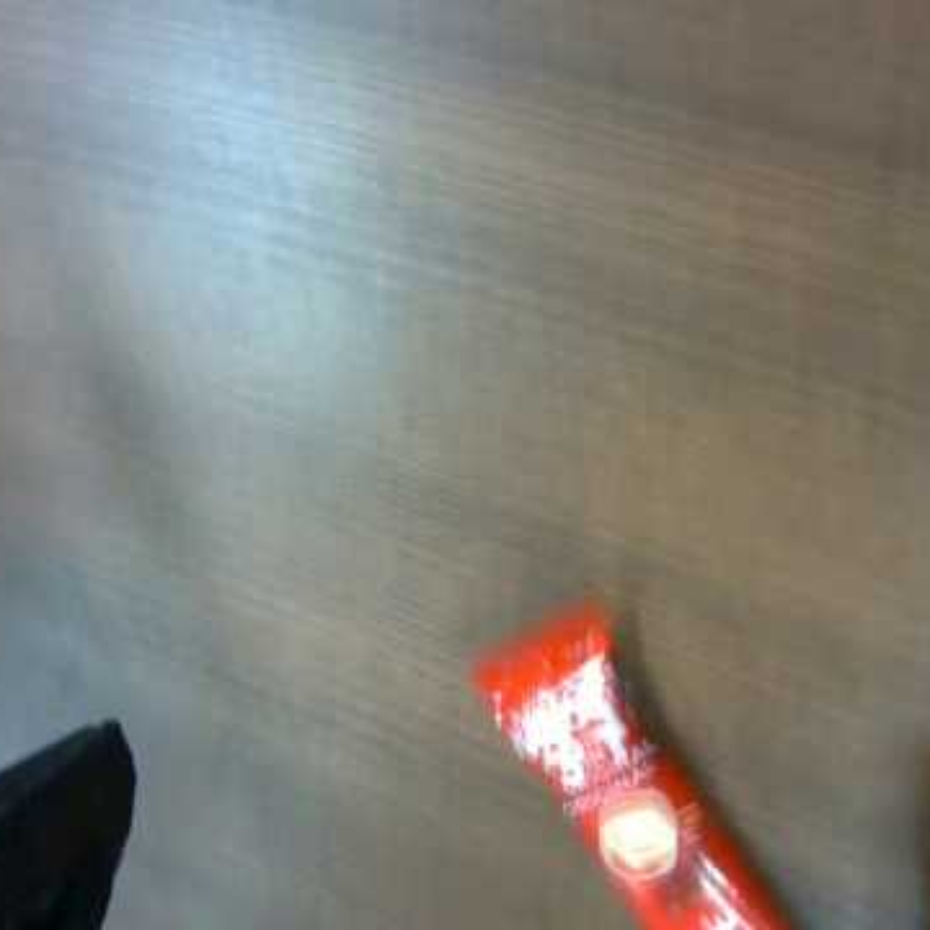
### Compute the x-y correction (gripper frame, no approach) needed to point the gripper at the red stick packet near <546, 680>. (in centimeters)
right by 0.2, down by 5.6

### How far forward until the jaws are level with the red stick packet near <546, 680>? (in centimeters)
8.4

